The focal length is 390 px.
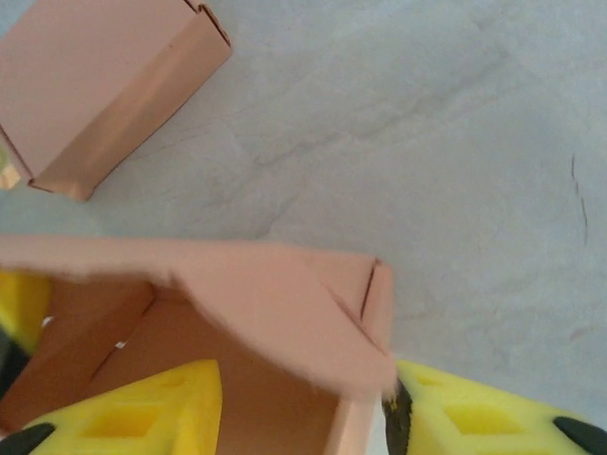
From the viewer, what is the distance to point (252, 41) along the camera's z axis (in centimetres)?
25.8

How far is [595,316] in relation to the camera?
0.188 meters

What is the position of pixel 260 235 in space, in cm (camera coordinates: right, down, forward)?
(-2.6, 0.5, 23.6)

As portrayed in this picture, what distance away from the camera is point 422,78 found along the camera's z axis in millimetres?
227

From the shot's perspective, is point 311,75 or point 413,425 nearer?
point 413,425

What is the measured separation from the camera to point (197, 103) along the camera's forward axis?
0.859 feet

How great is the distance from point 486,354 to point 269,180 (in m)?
0.153

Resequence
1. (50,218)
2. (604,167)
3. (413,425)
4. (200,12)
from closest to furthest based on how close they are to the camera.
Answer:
(413,425), (604,167), (200,12), (50,218)

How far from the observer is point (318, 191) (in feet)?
0.759

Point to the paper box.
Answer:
[268,292]

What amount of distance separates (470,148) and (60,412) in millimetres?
212

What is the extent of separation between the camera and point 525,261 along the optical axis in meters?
0.199

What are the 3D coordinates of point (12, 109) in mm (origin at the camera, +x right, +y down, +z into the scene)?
(-186, -76, 245)

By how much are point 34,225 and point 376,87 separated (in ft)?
0.848

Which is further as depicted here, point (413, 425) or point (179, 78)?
point (179, 78)

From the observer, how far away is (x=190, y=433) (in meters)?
0.069

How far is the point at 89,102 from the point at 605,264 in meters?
0.292

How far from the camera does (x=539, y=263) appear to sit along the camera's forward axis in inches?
7.77
